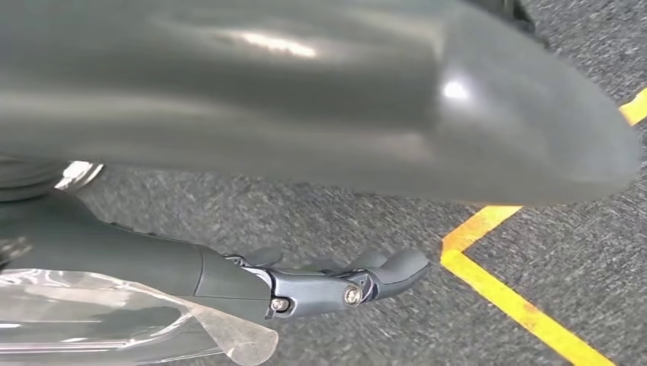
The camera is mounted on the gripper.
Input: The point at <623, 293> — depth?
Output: The point at <623, 293> sits about 35.2 centimetres away.
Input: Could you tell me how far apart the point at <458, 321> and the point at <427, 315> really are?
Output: Approximately 3.4 centimetres.
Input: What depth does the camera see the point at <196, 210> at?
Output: 45.6 centimetres from the camera.
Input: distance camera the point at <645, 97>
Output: Around 39.0 centimetres.
